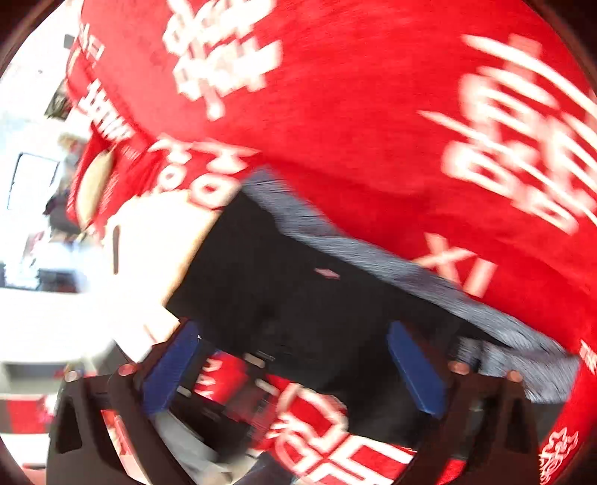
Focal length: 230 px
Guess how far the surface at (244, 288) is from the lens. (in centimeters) About 24.8 cm
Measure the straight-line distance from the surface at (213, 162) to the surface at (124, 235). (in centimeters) About 38.7 cm
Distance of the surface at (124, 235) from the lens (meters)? About 0.565 m
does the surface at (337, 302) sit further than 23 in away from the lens No
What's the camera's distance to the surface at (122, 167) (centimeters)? About 76.3 cm
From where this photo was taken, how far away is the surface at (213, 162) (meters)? About 0.461 m
